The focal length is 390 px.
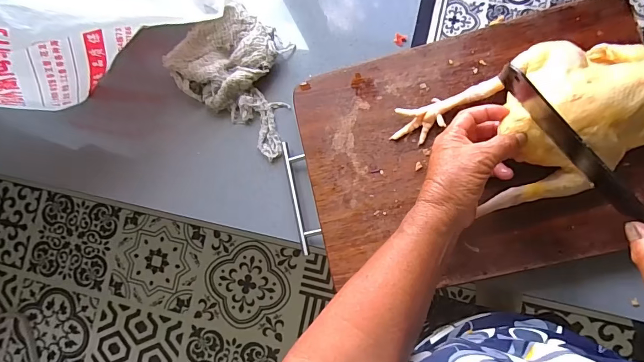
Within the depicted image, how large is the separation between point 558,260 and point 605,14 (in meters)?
0.279

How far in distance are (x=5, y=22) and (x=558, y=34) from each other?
0.571 meters

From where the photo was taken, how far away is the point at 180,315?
139.7 cm

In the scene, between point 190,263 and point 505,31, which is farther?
point 190,263

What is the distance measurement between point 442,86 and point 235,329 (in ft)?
3.854

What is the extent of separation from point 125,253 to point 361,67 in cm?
130.4

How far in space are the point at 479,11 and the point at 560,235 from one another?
28.8cm

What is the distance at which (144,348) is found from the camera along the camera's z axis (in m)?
1.397

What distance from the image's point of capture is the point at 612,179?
0.400 metres

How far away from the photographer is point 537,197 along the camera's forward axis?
0.396 m

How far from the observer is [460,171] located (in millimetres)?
352

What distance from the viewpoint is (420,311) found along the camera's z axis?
0.341m

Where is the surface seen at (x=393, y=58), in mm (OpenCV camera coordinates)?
(87, -147, 468)

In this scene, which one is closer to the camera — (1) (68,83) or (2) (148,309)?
(1) (68,83)

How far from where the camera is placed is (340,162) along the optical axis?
46.9 cm

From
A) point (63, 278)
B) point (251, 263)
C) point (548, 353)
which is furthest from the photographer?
point (63, 278)

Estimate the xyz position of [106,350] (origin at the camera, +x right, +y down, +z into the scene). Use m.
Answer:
(-0.756, 0.597, 1.425)

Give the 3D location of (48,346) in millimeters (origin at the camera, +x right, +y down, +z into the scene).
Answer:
(-980, 595, 1466)

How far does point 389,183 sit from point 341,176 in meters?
0.058

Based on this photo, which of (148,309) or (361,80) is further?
(148,309)

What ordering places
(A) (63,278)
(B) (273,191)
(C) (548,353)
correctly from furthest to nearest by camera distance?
(A) (63,278), (B) (273,191), (C) (548,353)

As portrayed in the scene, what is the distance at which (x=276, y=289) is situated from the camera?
4.403 feet

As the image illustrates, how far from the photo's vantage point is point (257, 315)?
1345mm
